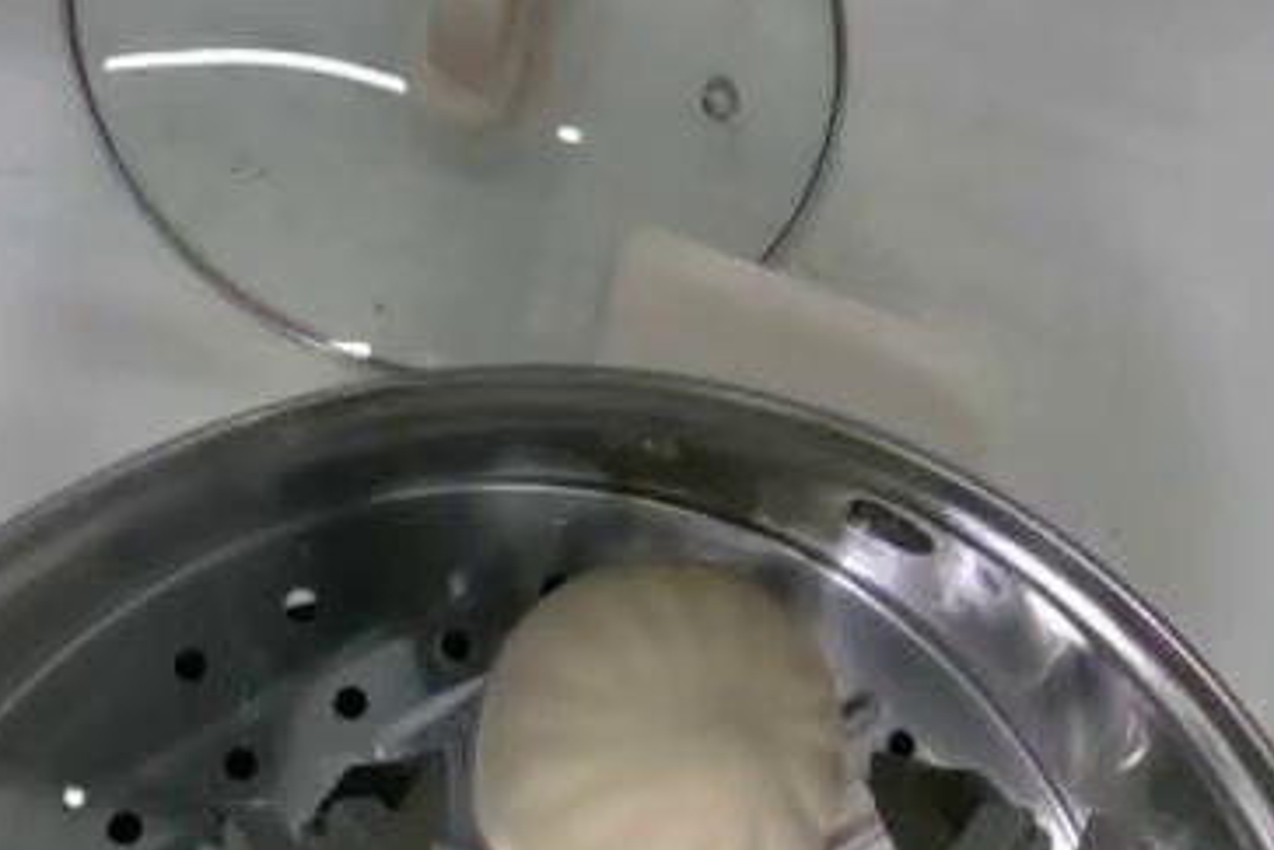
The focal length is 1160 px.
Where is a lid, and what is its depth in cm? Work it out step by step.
Pixel: (435, 71)
Opposite edges: (96, 110), (834, 110)
Size in the image = 834 − 96 = 738 px
Real size ≈ 27.0 cm
Distance from the camera = focal length × real size / size in the image = 1160 × 27.0 / 738 = 42.4 cm
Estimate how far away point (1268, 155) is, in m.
0.49
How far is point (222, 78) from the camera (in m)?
0.41
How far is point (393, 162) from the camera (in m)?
0.41
